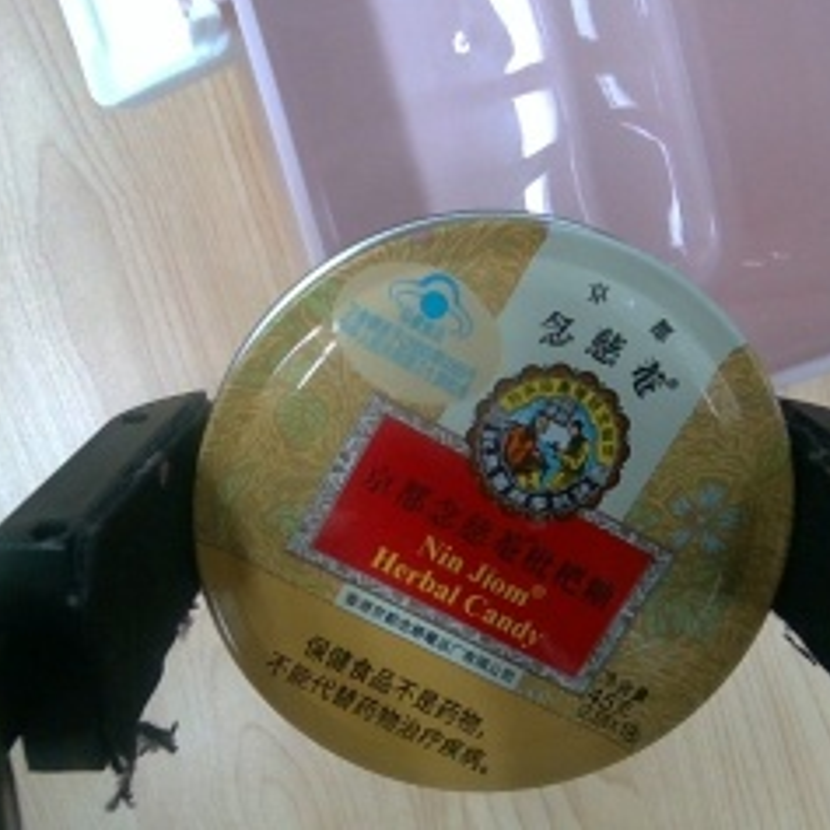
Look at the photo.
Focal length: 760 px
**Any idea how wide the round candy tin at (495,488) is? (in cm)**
around 6.5 cm

